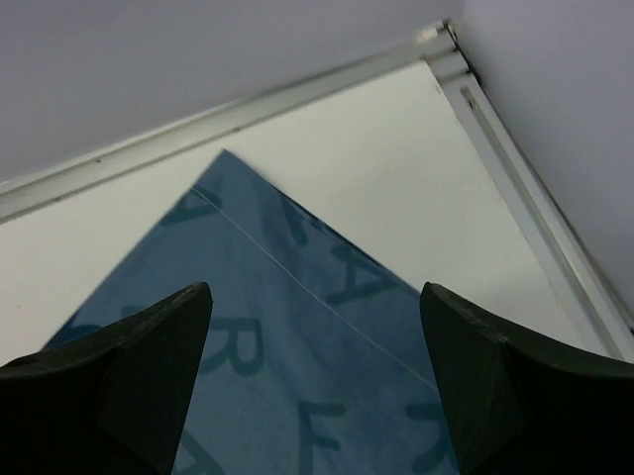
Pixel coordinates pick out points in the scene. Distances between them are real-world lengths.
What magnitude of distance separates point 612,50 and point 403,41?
0.196 metres

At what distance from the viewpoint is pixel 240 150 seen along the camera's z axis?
1.209ft

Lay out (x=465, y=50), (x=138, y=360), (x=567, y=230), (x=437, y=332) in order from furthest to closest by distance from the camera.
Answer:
(x=465, y=50), (x=567, y=230), (x=437, y=332), (x=138, y=360)

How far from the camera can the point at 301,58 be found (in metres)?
0.376

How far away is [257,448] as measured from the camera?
0.288 meters

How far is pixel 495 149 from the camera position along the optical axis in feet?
1.143

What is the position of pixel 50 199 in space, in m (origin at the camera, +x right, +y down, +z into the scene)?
(-0.263, -0.037, 0.385)

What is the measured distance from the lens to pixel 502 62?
354 millimetres

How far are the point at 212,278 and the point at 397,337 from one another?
16.0 centimetres

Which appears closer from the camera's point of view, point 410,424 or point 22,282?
point 410,424

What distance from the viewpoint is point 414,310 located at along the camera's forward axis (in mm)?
303

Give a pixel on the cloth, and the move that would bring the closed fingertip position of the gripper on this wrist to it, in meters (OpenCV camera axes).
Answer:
(297, 345), offset (-0.012, 0.065, 0.157)

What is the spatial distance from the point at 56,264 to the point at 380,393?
1.013ft

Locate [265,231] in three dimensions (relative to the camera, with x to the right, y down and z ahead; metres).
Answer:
(-0.041, -0.004, 0.338)

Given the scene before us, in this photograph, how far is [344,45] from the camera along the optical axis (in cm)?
37.7

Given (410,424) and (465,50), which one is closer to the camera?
(410,424)

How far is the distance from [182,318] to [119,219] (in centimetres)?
28.4

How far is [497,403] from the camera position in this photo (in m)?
0.085
